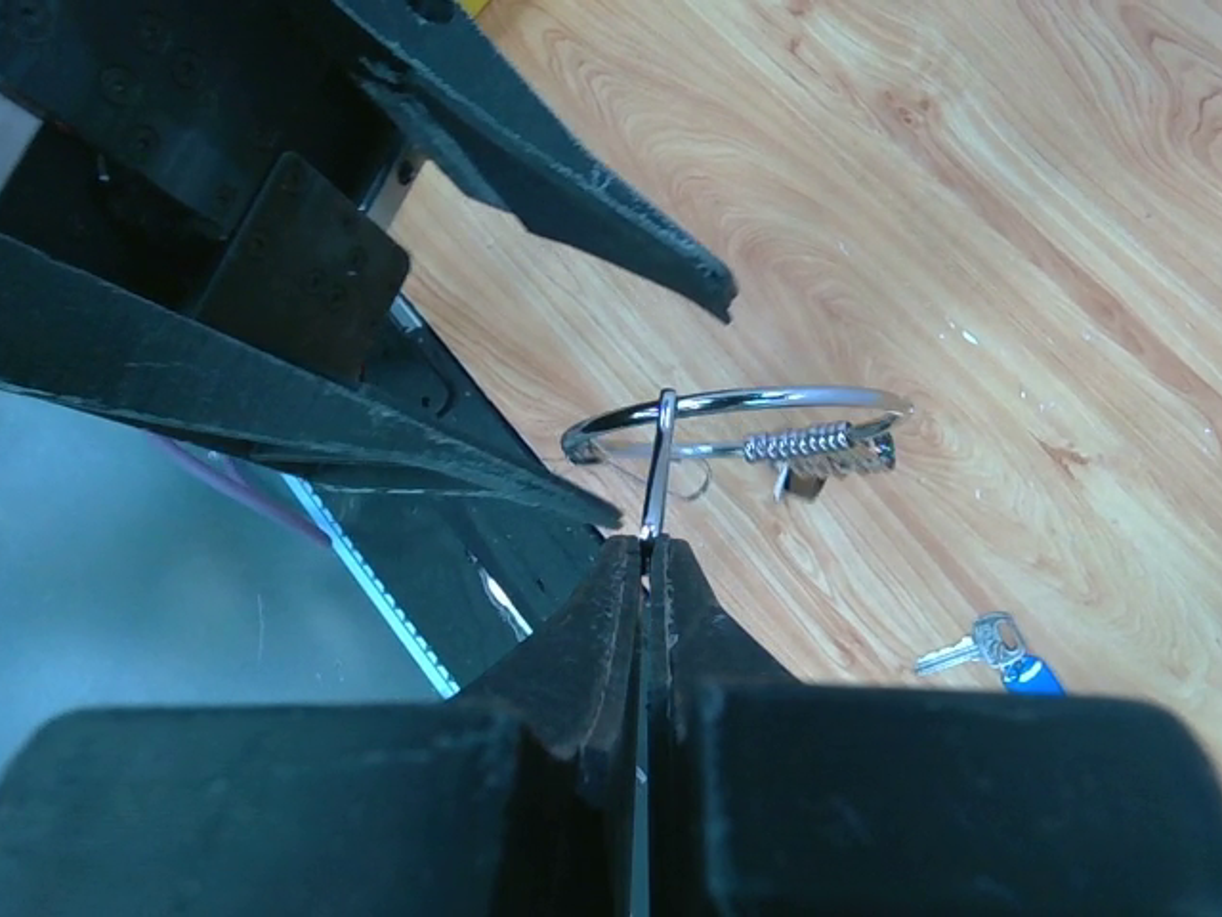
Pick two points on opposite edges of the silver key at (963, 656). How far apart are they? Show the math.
Physical size ≈ 4.9 cm
Opposite edges: (926, 676), (1016, 630)
Size in pixels = √((1016 − 926)² + (676 − 630)²) = 101 px
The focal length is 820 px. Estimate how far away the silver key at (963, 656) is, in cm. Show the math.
Distance from the camera = focal length × physical size ÷ size in pixels = 820 × 4.9 ÷ 101 = 39.8 cm
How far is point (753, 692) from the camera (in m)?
0.036
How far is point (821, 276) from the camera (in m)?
0.434
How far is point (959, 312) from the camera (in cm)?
41.5
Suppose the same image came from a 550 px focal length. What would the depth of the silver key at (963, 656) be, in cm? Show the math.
Distance from the camera = focal length × physical size ÷ size in pixels = 550 × 4.9 ÷ 101 = 26.7 cm
